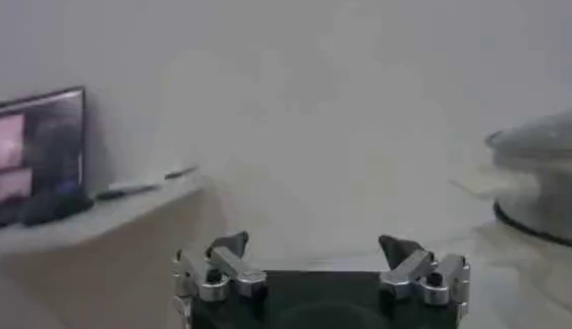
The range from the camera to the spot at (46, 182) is 28.7 in.
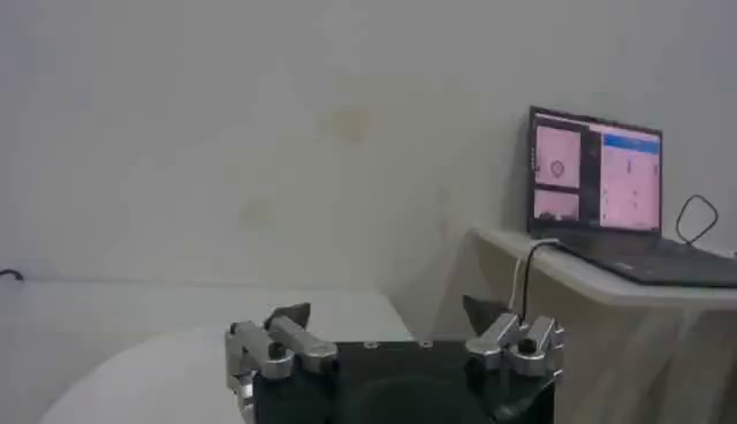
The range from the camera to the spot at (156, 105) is 24.2 in.
